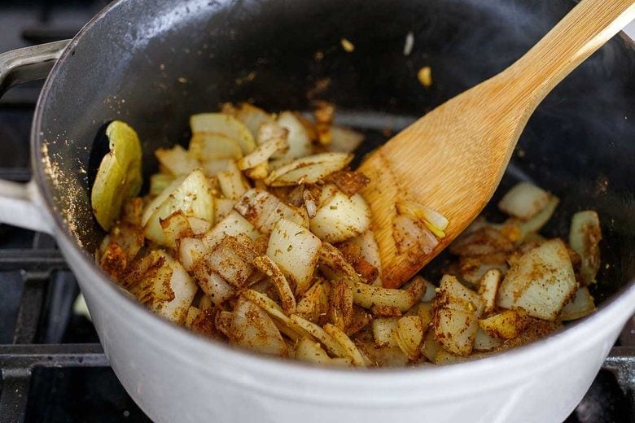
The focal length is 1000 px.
**Question:** Where along the depth axis is the diced onion piece at (116, 174), counting from the camera, in mm?
**Answer:** about 401 millimeters

**Question:** Could you tell me how long the diced onion piece at (116, 174) is in the real world, in mm?
**Answer:** about 43 millimeters

